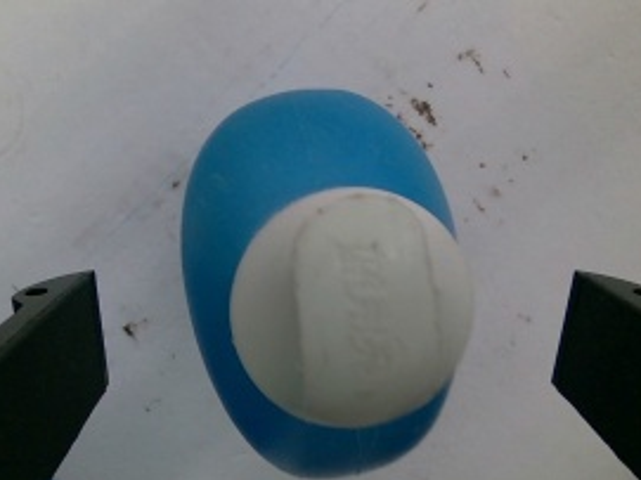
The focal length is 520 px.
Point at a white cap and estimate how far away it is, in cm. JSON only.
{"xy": [351, 289], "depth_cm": 5.9}
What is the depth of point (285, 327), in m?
0.06
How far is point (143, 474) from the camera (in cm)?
27.0
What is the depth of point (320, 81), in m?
0.24
